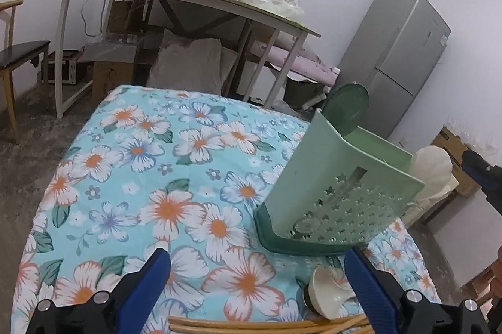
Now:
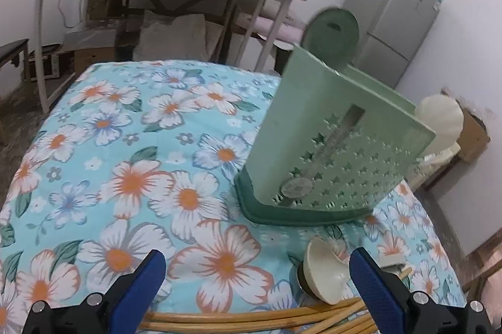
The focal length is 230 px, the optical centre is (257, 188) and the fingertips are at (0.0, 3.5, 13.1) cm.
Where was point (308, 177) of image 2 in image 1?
[318, 217]
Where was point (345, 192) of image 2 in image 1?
[345, 229]
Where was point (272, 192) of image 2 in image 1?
[288, 227]
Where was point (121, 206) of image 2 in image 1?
[160, 229]
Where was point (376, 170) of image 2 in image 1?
[372, 213]
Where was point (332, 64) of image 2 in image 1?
[345, 129]
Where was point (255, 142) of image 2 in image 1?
[276, 185]
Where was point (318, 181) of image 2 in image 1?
[325, 221]
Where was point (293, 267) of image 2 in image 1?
[300, 289]
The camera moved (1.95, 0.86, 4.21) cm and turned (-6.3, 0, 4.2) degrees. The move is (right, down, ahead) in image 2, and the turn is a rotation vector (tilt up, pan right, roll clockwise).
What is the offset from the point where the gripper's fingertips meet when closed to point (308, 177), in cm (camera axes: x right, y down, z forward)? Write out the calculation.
Same point in image 1: (318, 217)
Lens distortion: small
Corrected for the turn = (318, 217) rotated by (6.3, 0, -4.2) degrees = (319, 187)
Shift in x = 319 − 308 = 11 px
Pixels from centre = 319 − 257 = 62 px
Depth = (focal length × move right − pixels from centre × move ahead) ÷ shift = (230 × 1.95 − 62 × 4.21) ÷ 11 = (448.5 − 261.02) ÷ 11 = 187.48 ÷ 11 = 17.0 cm
Right of the camera = (x − centre x) × depth ÷ focal length = (308 − 257) × 17.0 ÷ 230 = 3.8 cm
Down from the camera = (y − centre y) × depth ÷ focal length = (177 − 188) × 17.0 ÷ 230 = -0.8 cm
From the fingertips = (right, down, depth) − fingertips = (3.8, -0.8, 17.0) − (0.0, 3.5, 13.1) = (3.8, -4.3, 3.9) cm
Between the fingers? no
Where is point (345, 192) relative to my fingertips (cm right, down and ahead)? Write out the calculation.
Same point in image 1: (345, 229)
Lens distortion: small
Corrected for the turn = (345, 229) rotated by (6.3, 0, -4.2) degrees = (346, 197)
Shift in y = 197 − 192 = 5 px, too small to triangulate
Depth ≈ 19.4 cm
Right of the camera ≈ 7.7 cm
Down from the camera ≈ 0.3 cm
From the fingertips = (right, down, depth) − fingertips = (7.7, 0.3, 19.4) − (0.0, 3.5, 13.1) = (7.7, -3.2, 6.3) cm
Between the fingers? no
